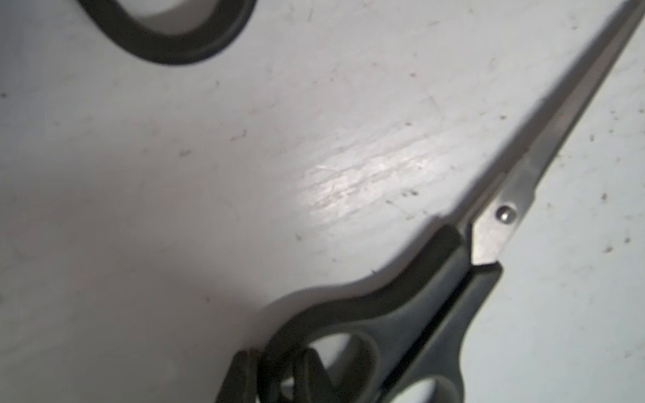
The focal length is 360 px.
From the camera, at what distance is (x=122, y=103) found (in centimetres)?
6.7

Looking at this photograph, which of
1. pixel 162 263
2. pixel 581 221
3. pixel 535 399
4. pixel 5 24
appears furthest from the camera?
pixel 535 399

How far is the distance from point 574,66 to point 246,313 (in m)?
0.100

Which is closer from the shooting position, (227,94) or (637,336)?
(227,94)

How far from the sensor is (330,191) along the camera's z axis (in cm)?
8.7

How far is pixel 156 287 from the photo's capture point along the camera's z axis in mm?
83

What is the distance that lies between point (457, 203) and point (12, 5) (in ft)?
0.350

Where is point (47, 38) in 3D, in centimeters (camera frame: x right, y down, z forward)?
(-5.2, -2.9, 5.9)

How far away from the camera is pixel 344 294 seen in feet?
0.326

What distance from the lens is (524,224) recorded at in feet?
0.356

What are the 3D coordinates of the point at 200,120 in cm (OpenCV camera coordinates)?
(-2.6, -1.6, 7.3)

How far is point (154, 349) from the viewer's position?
0.291 feet

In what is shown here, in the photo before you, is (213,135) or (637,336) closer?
(213,135)

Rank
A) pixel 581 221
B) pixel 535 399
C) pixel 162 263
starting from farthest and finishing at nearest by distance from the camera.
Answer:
pixel 535 399 → pixel 581 221 → pixel 162 263

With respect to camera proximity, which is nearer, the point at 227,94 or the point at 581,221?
the point at 227,94

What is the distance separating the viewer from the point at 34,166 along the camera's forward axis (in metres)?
0.066

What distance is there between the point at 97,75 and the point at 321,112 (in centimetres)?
4.7

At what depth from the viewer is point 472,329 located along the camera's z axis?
0.117 metres

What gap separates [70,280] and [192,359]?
0.116 feet

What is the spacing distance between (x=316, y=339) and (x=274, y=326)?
0.037ft

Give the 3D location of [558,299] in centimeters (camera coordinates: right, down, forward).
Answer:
(7.0, 2.7, 12.3)

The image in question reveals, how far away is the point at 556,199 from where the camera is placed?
109 mm
